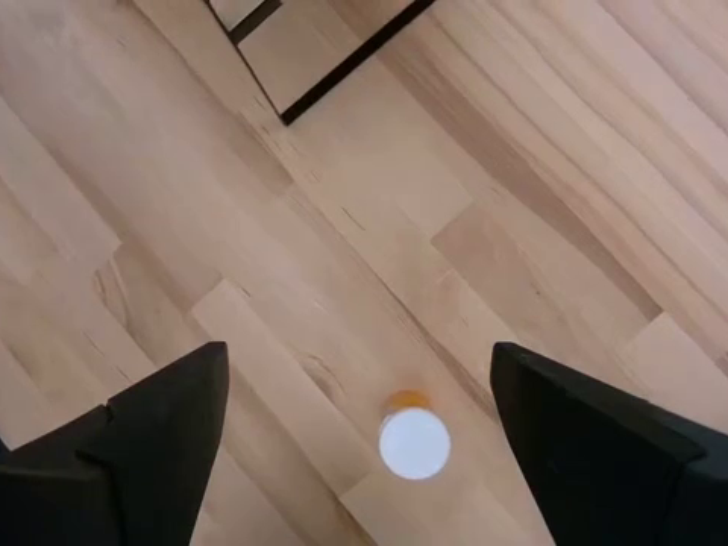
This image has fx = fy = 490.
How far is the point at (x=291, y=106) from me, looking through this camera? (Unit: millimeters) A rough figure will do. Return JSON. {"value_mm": 386}
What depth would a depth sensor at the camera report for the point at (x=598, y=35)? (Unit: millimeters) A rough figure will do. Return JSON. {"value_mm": 381}
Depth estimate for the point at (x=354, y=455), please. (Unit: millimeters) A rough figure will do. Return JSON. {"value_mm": 385}
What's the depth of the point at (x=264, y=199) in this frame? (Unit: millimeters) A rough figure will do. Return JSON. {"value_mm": 388}
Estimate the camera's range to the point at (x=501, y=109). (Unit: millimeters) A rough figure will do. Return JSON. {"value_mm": 383}
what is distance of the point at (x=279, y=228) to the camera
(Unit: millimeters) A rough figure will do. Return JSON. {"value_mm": 387}
